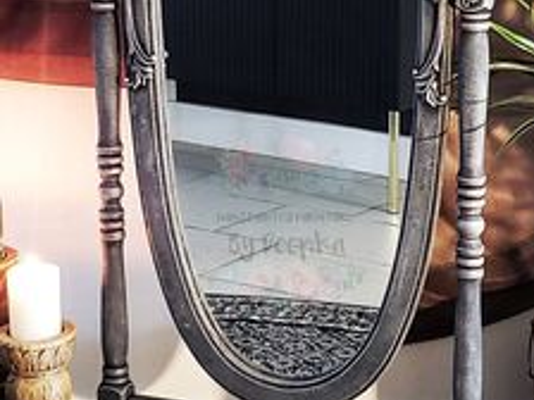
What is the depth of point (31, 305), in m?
2.250
